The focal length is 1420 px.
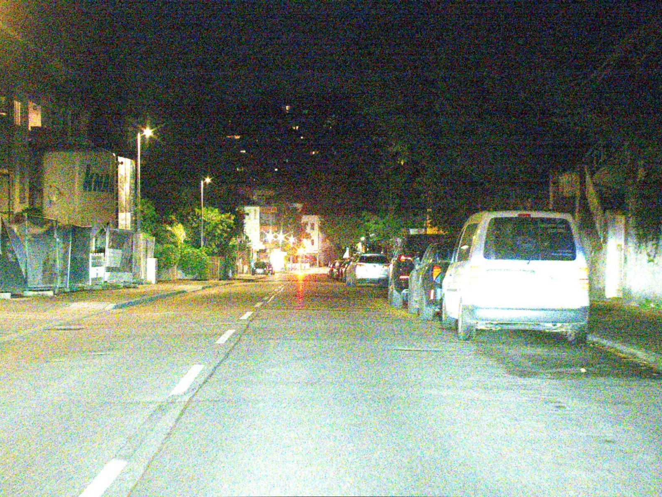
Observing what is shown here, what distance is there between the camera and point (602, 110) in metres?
26.2

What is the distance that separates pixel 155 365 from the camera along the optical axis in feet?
50.0

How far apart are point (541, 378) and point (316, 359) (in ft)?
9.42

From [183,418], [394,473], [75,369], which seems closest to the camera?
[394,473]

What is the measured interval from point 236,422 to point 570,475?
309cm

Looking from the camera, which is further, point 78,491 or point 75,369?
point 75,369

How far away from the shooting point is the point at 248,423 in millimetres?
10653

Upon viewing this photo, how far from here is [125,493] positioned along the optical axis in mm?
7842

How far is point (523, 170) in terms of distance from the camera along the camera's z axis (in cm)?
3787

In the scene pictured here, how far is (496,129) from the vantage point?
1445 inches

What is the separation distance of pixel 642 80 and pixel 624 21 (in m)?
1.84

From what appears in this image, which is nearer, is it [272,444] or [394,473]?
[394,473]

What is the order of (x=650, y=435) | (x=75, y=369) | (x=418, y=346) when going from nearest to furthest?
(x=650, y=435) < (x=75, y=369) < (x=418, y=346)

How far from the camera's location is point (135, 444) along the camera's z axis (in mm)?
9687

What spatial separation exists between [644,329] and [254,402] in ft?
31.2

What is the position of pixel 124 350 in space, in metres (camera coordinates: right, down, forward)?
(-2.46, 1.21, 16.94)

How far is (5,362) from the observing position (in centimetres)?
1568

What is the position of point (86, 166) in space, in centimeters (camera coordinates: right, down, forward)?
(-842, -279, 4876)

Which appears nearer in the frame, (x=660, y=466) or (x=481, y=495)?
(x=481, y=495)

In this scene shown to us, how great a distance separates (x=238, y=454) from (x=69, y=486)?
1.41m

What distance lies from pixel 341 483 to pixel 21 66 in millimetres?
47478

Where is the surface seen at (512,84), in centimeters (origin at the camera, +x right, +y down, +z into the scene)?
(386, -346, 3021)

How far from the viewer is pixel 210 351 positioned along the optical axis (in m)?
16.8
